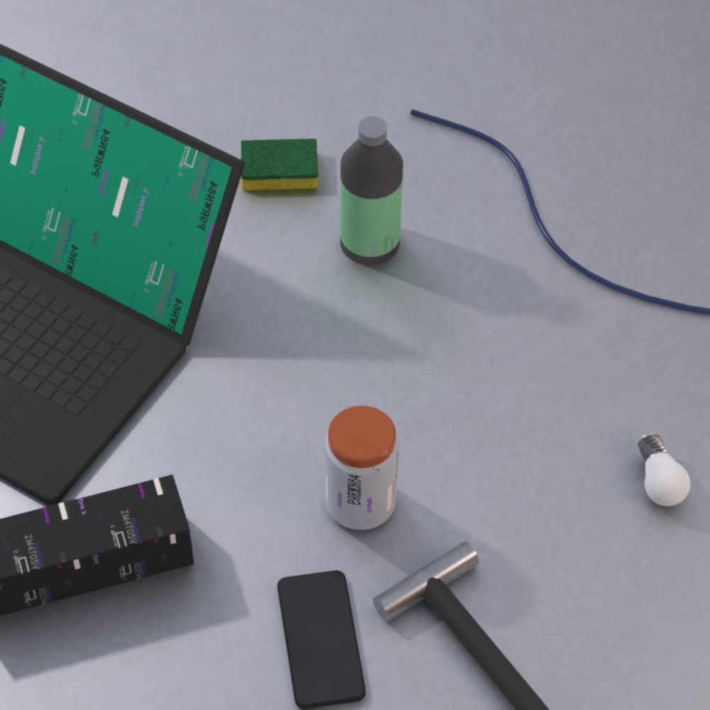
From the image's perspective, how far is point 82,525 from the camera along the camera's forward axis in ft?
5.972

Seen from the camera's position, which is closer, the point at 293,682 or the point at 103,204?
the point at 293,682

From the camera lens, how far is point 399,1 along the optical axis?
2348mm

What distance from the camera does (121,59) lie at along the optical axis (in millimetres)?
2284

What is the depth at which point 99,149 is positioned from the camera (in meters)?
2.004

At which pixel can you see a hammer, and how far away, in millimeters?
(459, 620), 1812 millimeters

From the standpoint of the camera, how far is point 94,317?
2039 mm

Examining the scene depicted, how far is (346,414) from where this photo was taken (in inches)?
71.85

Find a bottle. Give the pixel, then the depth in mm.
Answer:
(370, 196), 2005 mm

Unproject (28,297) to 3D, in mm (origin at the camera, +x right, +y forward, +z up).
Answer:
(-355, 2053, 63)

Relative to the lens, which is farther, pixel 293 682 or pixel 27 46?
pixel 27 46

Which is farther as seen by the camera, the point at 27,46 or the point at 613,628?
the point at 27,46

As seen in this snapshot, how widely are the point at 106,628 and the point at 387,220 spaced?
539 mm

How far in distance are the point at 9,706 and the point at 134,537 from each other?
0.645 ft

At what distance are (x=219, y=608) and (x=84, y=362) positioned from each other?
32.5cm

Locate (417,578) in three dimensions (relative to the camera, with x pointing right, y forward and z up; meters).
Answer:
(0.061, 1.837, -0.217)

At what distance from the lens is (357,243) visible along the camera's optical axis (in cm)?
207.3

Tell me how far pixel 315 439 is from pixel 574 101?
57.0 cm

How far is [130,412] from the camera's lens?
1968 mm
